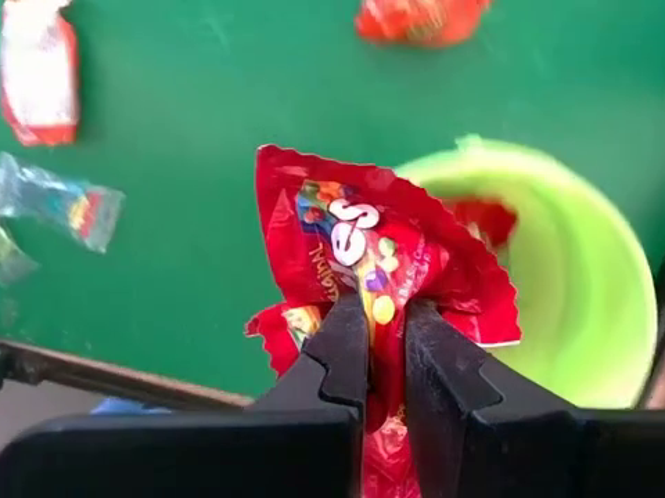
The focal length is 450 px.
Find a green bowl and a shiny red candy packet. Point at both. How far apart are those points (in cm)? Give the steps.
Green bowl: pixel (572, 260), depth ≈ 21.4 cm
Shiny red candy packet: pixel (428, 22), depth ≈ 23.7 cm
Offset in the image plane ≈ 14.1 cm
Depth offset = 23.7 - 21.4 = 2.3 cm
Straight-line distance = sqrt(offset in the image plane^2 + depth offset^2) = sqrt(14.1^2 + 2.3^2) = 14.3 cm
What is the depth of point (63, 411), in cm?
31.7
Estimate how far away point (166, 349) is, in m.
0.303
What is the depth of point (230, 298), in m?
0.295
